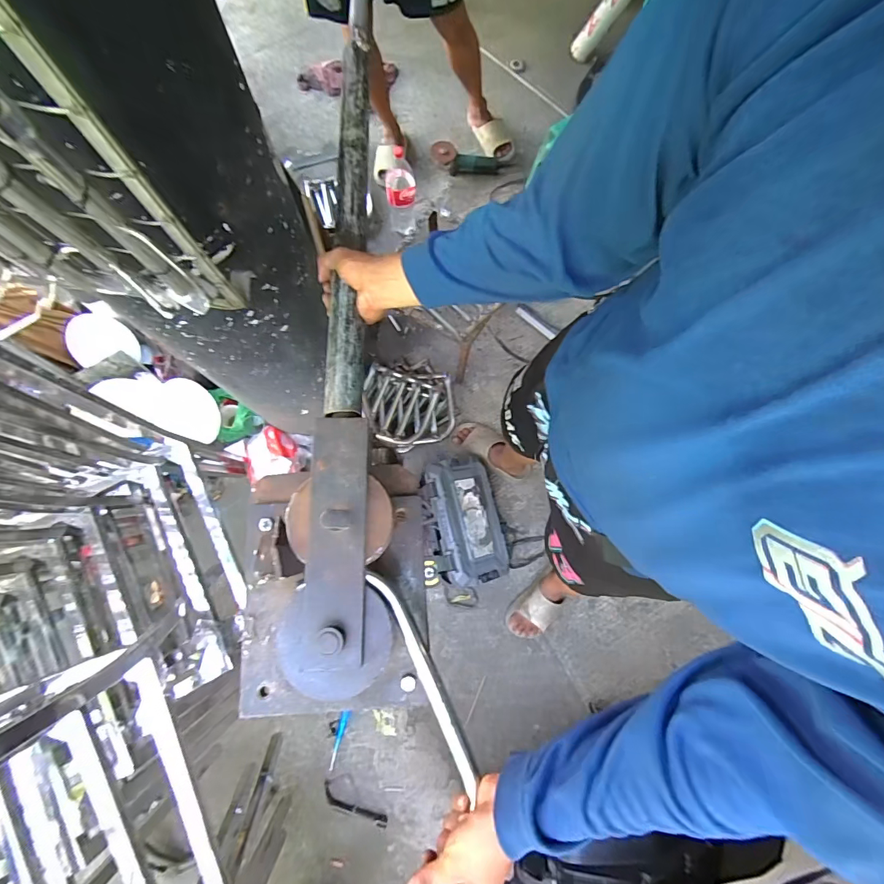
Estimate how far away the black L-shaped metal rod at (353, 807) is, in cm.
124.8
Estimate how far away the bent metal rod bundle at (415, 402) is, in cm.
146.5
